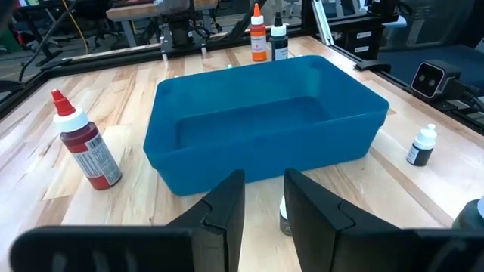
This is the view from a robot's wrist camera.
From the camera's view, which way should the gripper move to get away from the cap seen at (71,120): left or right?
right

Compared with panning right, does panning the camera left carry more or less chance of the red bottle seen at (81,137) blocking the middle of the view?
more

